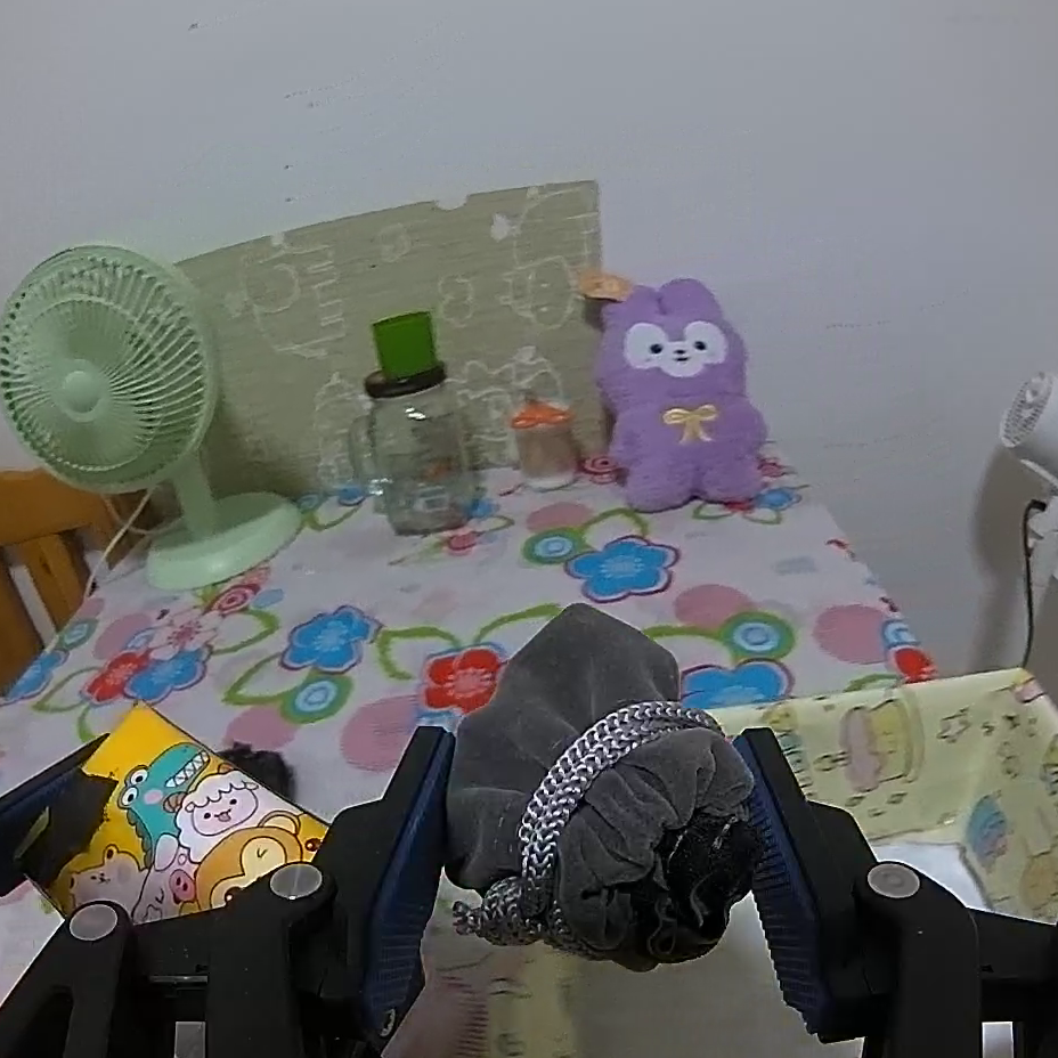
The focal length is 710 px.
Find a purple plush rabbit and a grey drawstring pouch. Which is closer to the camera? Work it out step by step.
Purple plush rabbit: at (684, 403), depth ≈ 57.7 cm
Grey drawstring pouch: at (599, 800), depth ≈ 9.0 cm
Comparison: 9.0 < 57.7
Closer to the camera: grey drawstring pouch
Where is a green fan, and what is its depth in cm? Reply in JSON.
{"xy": [120, 424], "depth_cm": 45.5}
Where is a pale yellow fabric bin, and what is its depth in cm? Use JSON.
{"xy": [997, 757], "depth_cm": 24.0}
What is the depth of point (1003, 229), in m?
0.61
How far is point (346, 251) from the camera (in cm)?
61.0
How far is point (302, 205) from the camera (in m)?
0.58
